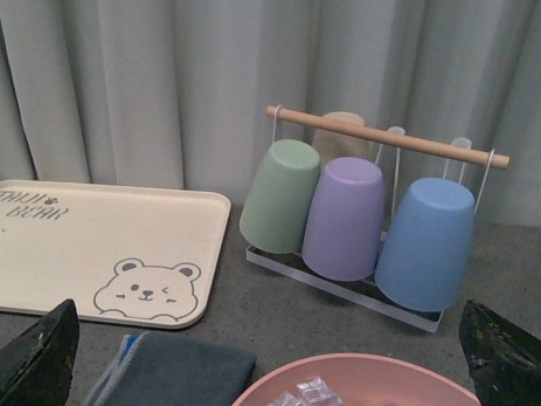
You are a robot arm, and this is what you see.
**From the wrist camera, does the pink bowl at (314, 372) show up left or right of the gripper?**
Right, that's it.

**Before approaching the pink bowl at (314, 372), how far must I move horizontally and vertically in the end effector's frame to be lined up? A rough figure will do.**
The gripper should go 0.06 m to the right and 0.19 m down.

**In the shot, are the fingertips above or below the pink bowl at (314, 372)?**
In the shot, the fingertips are above the pink bowl at (314, 372).

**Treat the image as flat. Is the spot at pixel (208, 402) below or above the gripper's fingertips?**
In the image, the spot at pixel (208, 402) is below the gripper's fingertips.

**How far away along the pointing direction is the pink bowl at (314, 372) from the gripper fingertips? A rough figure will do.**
About 0.14 m, forward only.

